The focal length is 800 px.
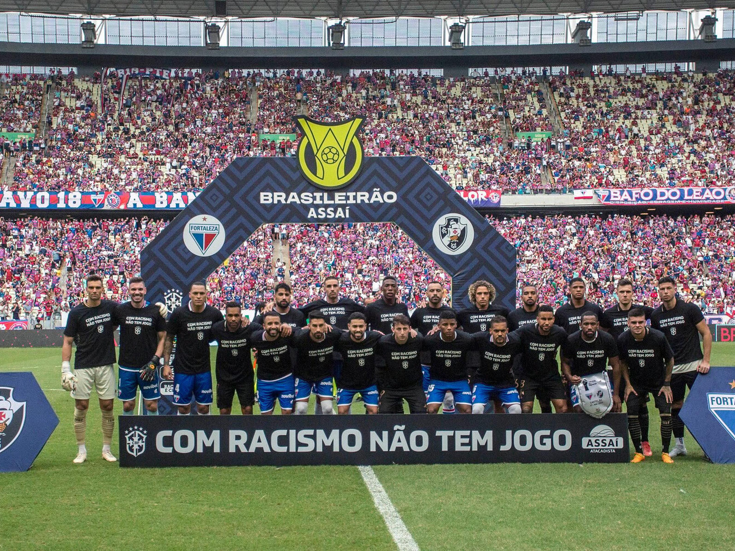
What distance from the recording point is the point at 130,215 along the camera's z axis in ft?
145

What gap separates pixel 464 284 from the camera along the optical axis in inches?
505

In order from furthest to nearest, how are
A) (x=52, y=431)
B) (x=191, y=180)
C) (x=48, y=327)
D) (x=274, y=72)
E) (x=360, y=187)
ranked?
(x=274, y=72) > (x=191, y=180) > (x=48, y=327) > (x=360, y=187) > (x=52, y=431)

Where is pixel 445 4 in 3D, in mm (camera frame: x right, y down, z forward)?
(4605, -15993, 47236)

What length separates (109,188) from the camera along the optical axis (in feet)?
141

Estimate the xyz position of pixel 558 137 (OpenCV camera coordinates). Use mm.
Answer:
(11534, -8321, 48418)

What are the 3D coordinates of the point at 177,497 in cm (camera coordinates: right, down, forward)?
(-177, 208, 749)

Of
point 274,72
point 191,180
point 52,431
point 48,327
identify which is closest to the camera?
point 52,431

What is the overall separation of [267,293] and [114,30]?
24.8 m

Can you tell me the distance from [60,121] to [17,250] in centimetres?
1123

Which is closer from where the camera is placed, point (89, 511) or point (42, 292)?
point (89, 511)

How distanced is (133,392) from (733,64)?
52.5 metres

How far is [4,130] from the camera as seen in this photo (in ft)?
155

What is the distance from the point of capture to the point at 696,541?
6068 millimetres

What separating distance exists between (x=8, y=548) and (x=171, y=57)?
47903 mm

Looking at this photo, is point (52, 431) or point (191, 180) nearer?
point (52, 431)

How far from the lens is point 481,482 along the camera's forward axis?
804cm

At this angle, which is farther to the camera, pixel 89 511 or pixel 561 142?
pixel 561 142

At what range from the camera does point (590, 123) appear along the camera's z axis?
49.2m

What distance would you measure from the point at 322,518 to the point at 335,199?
23.0 ft

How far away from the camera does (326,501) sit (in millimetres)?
7327

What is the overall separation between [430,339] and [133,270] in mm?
31053

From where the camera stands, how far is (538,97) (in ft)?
169
